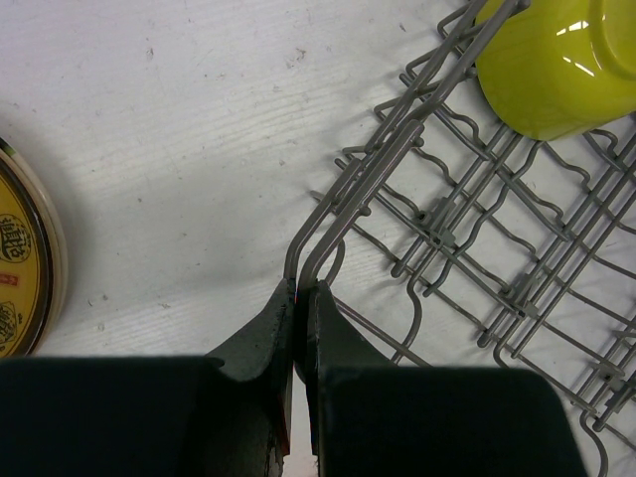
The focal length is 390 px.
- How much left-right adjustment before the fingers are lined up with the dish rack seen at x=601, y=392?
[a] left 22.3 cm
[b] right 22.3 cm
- b
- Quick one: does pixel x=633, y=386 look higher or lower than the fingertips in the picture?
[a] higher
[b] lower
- b
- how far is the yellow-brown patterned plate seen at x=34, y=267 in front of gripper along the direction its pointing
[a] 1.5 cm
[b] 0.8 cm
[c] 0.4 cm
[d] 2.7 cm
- d
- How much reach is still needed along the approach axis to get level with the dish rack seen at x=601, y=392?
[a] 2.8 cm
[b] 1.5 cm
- a
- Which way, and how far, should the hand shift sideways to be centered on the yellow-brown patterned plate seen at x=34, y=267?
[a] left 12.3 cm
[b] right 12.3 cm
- a
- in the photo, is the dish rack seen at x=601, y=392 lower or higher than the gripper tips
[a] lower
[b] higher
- a
